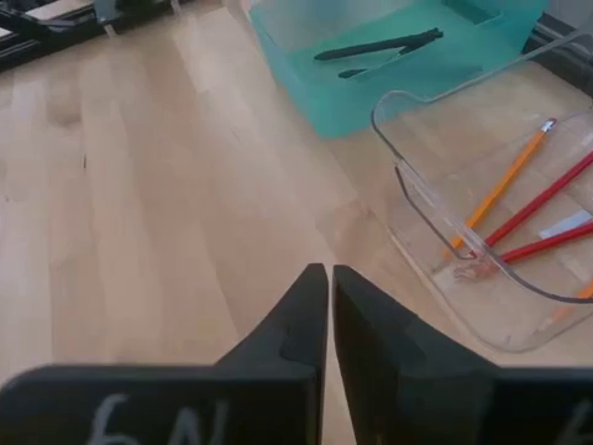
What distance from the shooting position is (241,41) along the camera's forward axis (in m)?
0.522

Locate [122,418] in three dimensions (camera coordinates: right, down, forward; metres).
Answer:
(-0.015, 0.017, 0.035)

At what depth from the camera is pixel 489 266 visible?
0.945 ft

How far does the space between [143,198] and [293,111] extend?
0.174 meters

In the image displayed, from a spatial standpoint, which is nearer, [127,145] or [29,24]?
[127,145]

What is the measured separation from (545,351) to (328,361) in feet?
0.451

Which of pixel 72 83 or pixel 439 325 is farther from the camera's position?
pixel 72 83

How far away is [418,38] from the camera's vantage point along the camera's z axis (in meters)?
0.455

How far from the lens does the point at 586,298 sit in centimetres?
25.9

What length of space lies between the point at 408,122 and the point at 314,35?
0.195 m

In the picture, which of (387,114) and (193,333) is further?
(387,114)

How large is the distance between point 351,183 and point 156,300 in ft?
0.622

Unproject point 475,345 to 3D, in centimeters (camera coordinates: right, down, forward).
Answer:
(11.6, 8.0, 26.1)

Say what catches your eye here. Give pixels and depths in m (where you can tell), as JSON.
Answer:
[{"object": "teal bin", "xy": [308, 85], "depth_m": 0.363}, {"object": "clear tray", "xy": [425, 241]}]

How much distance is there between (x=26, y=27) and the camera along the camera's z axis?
572mm

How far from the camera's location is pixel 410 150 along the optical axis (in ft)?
1.201

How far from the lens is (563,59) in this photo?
15.13 inches

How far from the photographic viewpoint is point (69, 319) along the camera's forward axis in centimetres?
32.1
